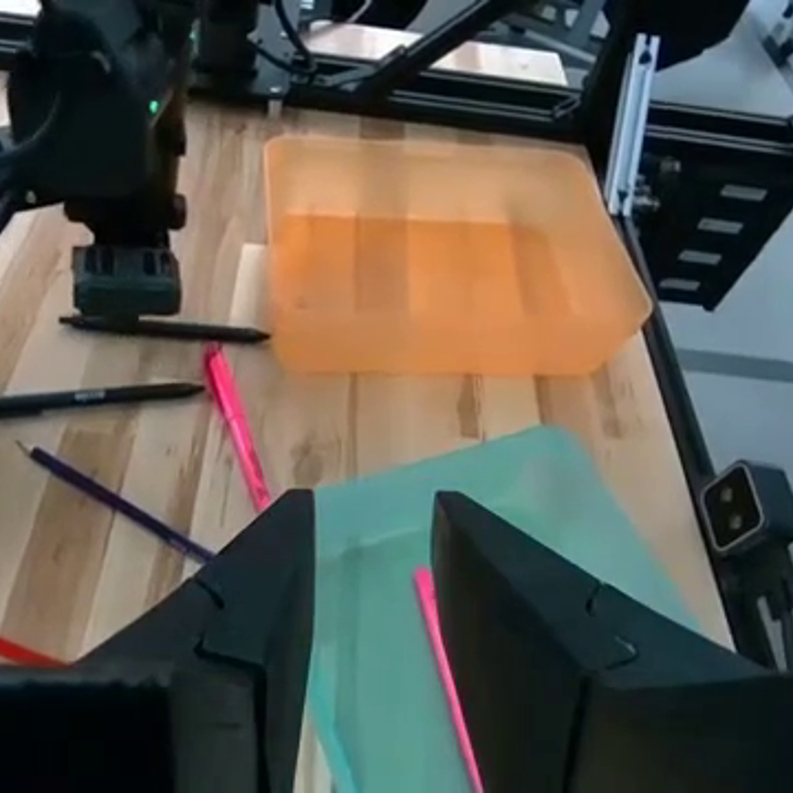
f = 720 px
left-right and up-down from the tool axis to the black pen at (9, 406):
left: 205 millimeters, then down: 99 millimeters
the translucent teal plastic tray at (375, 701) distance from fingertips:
290 millimeters
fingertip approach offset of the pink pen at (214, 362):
366 millimeters
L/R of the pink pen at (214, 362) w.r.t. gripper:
left
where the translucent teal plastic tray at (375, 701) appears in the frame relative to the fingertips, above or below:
below
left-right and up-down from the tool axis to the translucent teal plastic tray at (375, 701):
right: 18 millimeters, then down: 214 millimeters
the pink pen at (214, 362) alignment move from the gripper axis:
left: 83 millimeters, then down: 84 millimeters
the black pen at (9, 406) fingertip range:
393 millimeters
